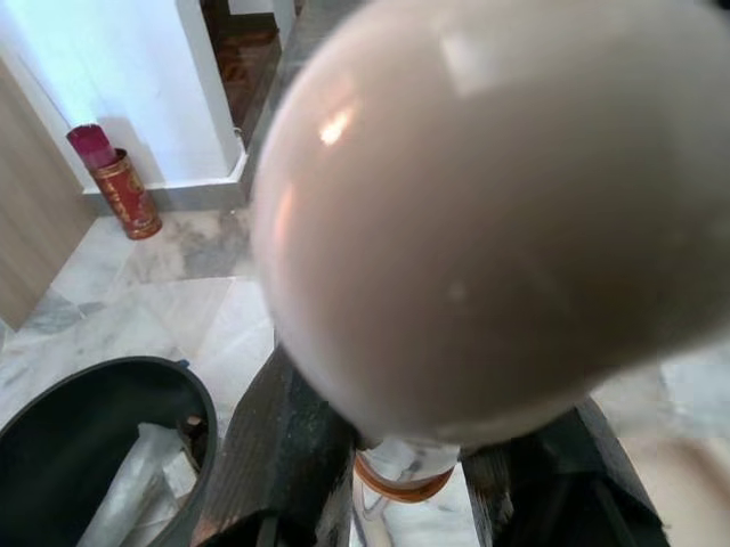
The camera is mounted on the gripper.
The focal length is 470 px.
In this picture, how far from the camera is point [103, 187]? A rough figure will do. Answer: 1.18 m.
how far is it point [552, 155] to point [74, 386]
A rough figure will do. Answer: 0.78 m.
What depth does the camera see point [552, 155] at? A rough figure will do. Answer: 0.06 m.
Point [318, 223] is how far from the camera? A rough figure will do. Answer: 0.06 m.
Estimate, in the real 3D scene, the distance from point [318, 223] to point [103, 187]. A rough figure will do. Answer: 1.31 m.
I want to know how far point [623, 341] is from the camera. A rough figure will do. Answer: 0.06 m.
